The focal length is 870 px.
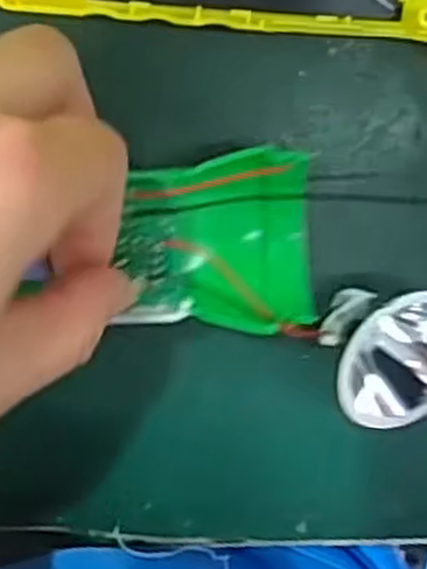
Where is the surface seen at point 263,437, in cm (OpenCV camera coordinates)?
(1.5, 4.8, 28.3)

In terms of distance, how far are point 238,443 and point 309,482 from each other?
0.99 inches

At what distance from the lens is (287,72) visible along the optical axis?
0.886 ft

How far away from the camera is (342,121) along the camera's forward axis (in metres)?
0.274

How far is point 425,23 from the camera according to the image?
0.805 feet

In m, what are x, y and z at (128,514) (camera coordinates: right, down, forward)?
(-0.028, 0.075, 0.291)

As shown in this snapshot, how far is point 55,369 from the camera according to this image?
0.654 feet

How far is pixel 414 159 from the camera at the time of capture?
10.94 inches

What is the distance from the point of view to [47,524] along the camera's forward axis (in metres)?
0.288

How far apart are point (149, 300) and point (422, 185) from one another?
9.6cm

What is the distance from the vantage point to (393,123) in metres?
0.275

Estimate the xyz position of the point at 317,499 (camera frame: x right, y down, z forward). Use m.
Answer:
(0.032, 0.068, 0.290)

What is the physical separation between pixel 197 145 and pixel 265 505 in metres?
0.118

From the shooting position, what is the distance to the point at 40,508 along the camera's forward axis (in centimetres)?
28.8

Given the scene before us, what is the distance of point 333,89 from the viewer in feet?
0.890
